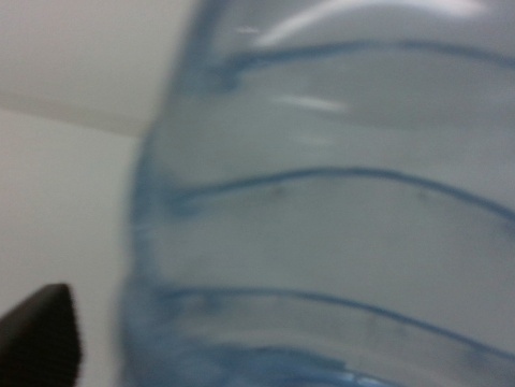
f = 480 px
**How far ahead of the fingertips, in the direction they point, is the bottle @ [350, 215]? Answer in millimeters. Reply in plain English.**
For the fingertips to be even with the bottle @ [350, 215], the arm must advance 132mm.

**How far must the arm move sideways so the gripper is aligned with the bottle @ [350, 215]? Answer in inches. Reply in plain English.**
The off-center distance of the bottle @ [350, 215] from the gripper centerline is 2.2in to the right.

